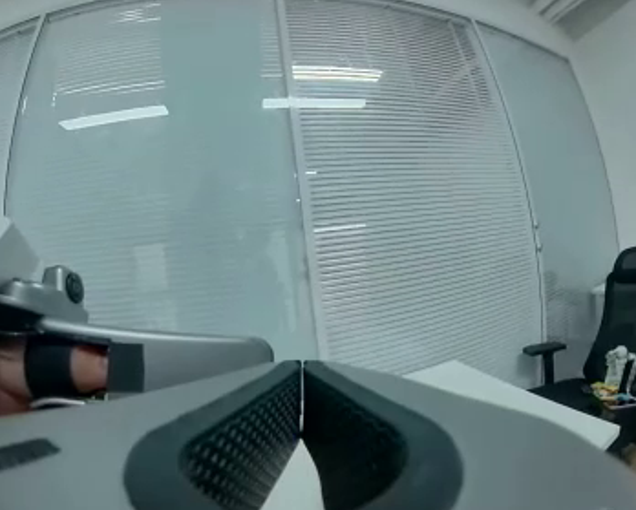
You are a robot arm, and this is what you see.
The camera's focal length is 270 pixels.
If I'm looking through this camera, how far away is the surface at 494,24?
approx. 110.0 centimeters
From the surface at 163,8, how far is the surface at 474,379?
approx. 172.4 centimeters
Need the camera-distance difference: the surface at 527,159 minus the surface at 320,158.
approx. 23.7 centimeters
I need to know if the surface at 163,8 is closer than 200 centimeters to the camera.
yes
Under 53 centimeters from the camera, the surface at 265,95?
no
So how far away from us is the surface at 459,211 in this picture?
approx. 101.5 centimeters
What's the z-distance of the surface at 474,379 from the camera?
approx. 76.6 centimeters
